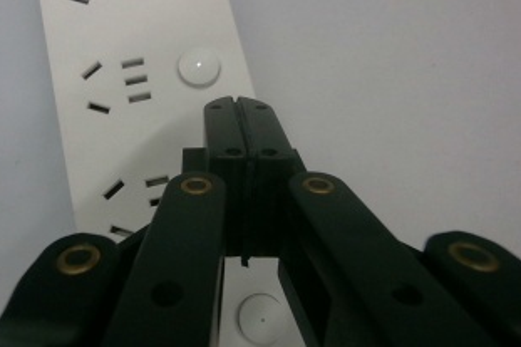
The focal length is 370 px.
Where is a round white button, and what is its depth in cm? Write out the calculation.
Pixel: (198, 64)
Edges: (178, 67), (220, 67)
Size in pixels = 220 - 178 = 42 px
Real size ≈ 1.5 cm
Depth = focal length * real size / size in pixels = 370 * 1.5 / 42 = 13.2 cm
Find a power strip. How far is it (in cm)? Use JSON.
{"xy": [143, 46], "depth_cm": 13.3}
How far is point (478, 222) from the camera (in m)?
0.151
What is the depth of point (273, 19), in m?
0.168
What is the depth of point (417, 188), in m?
0.153
